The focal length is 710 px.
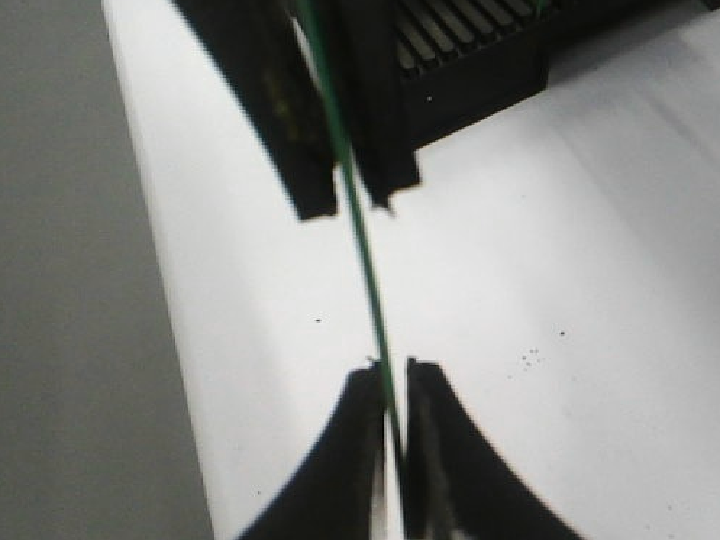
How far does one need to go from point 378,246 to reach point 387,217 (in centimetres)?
1.6

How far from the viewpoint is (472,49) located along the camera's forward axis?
0.306 metres

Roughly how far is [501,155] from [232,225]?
127 mm

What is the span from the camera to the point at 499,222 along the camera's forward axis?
0.292 meters

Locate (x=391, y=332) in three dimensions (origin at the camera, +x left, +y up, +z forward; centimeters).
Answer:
(-1.2, -2.4, 27.7)

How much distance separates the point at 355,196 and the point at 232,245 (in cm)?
23.7

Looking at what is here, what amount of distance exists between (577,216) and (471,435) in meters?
0.211

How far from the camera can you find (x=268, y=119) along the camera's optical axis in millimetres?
88

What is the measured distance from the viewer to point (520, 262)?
0.279 m

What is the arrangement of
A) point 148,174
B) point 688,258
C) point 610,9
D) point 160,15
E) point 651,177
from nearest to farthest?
point 688,258, point 651,177, point 610,9, point 148,174, point 160,15

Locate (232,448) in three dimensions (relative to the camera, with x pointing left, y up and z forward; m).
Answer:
(0.046, -0.065, 0.268)

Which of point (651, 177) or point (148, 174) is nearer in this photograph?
point (651, 177)

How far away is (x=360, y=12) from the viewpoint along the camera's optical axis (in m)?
0.084

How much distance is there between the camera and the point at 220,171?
352 mm

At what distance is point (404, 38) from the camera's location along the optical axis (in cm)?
32.3

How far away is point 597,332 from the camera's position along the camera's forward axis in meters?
0.254

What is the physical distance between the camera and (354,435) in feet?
0.299

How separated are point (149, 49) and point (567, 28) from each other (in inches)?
9.87

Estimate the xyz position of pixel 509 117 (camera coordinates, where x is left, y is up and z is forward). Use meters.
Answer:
(-0.069, 0.070, 0.322)

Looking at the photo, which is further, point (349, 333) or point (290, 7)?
point (349, 333)

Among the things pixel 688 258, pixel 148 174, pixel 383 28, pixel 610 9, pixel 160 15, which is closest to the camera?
pixel 383 28

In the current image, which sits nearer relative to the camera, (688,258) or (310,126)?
(310,126)
